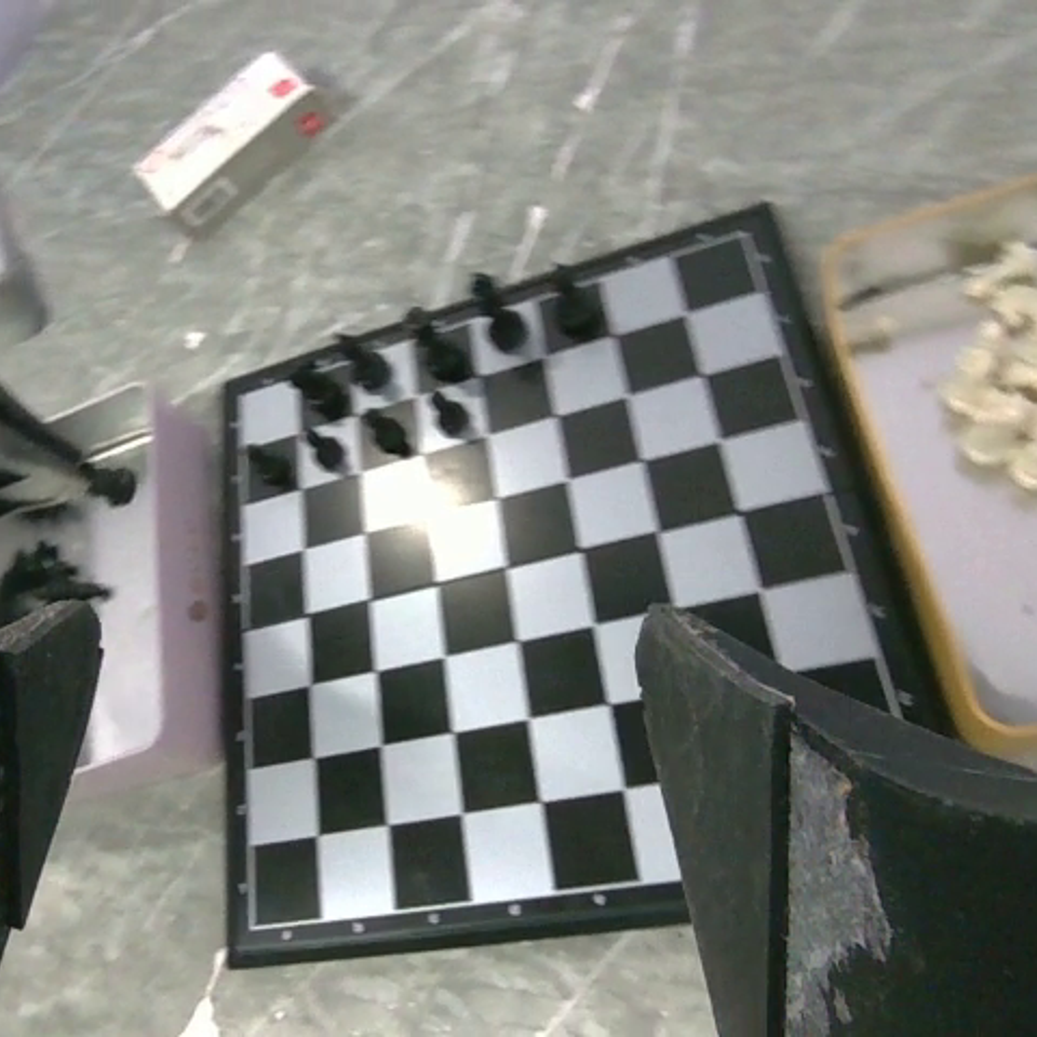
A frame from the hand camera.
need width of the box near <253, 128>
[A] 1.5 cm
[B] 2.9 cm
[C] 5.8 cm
[C] 5.8 cm
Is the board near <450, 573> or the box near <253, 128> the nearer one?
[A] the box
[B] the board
[B] the board
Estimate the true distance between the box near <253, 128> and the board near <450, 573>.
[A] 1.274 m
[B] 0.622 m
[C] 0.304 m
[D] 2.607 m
[C] 0.304 m
